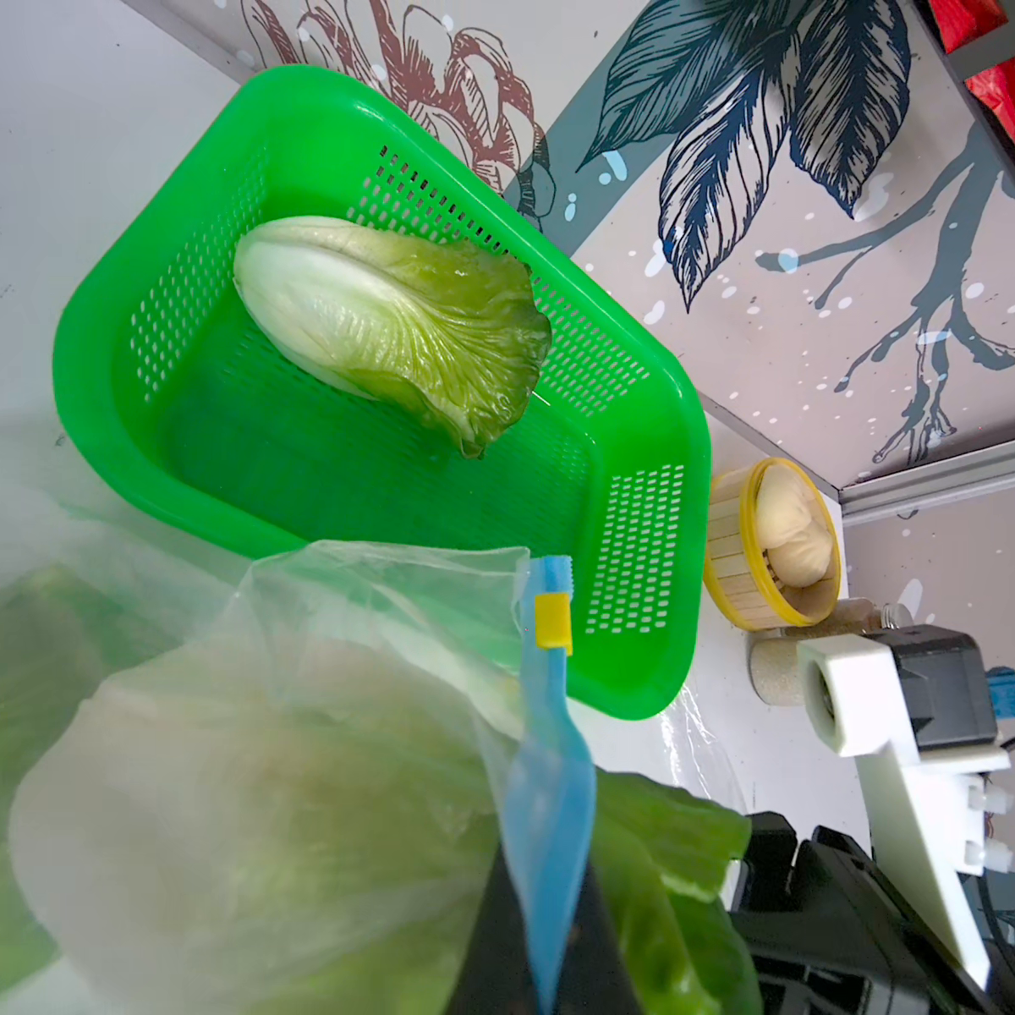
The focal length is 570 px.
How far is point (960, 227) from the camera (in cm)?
50.0
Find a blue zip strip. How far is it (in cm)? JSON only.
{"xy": [549, 818], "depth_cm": 8.5}
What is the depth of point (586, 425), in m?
0.51
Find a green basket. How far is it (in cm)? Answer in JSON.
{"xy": [102, 352], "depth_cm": 22.4}
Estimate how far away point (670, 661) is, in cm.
38.1
